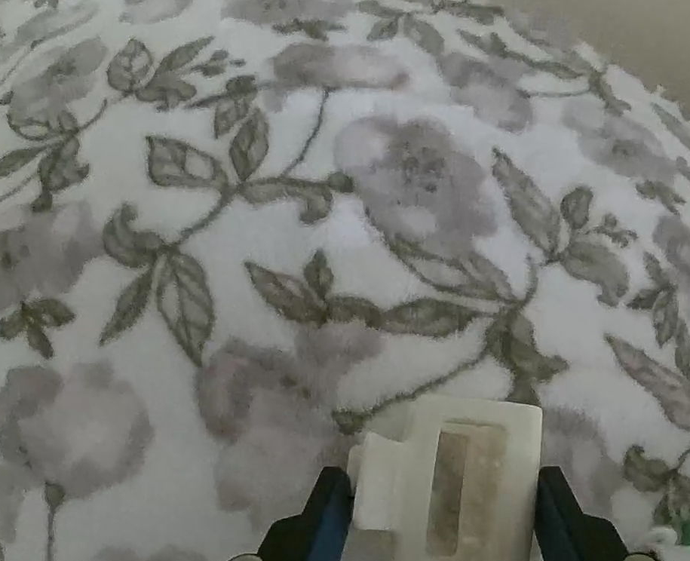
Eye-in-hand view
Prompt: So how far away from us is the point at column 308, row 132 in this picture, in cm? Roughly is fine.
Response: The point at column 308, row 132 sits about 19 centimeters away.

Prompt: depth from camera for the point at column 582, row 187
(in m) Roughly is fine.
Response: 0.20 meters, roughly.

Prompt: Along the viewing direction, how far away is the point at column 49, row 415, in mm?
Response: It's about 130 millimeters away.

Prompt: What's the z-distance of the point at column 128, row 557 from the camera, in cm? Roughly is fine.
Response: Estimated at 11 centimeters.

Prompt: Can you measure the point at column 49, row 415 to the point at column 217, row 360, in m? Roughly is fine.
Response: It comes to 0.06 meters.

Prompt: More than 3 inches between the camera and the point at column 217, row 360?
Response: yes

